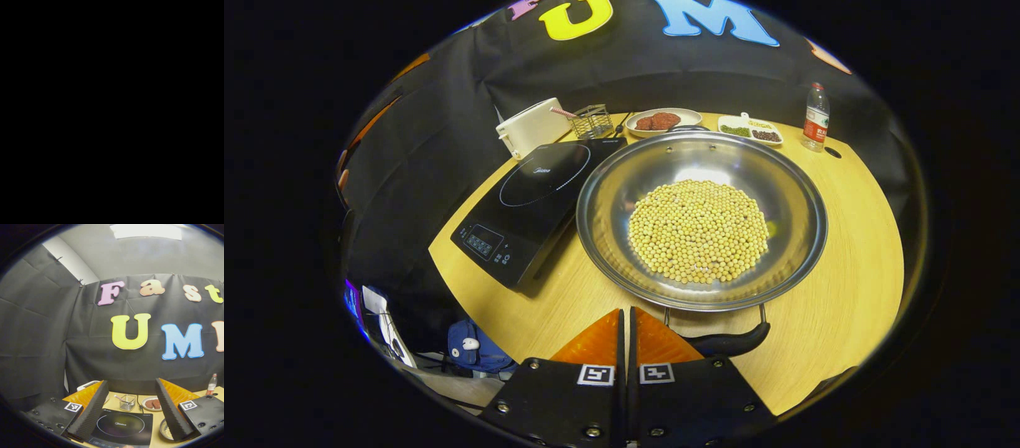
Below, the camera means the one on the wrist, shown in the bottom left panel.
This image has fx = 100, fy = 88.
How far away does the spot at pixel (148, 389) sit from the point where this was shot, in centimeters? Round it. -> That's 65 cm.
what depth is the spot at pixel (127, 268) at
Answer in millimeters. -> About 2024 mm.
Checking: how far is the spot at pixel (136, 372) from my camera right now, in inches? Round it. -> Maybe 28 in.
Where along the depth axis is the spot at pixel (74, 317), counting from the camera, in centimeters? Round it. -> It's roughly 105 cm from the lens.
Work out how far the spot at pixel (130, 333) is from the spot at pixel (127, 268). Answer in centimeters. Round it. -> About 235 cm apart.
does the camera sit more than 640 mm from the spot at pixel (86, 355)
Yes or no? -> yes
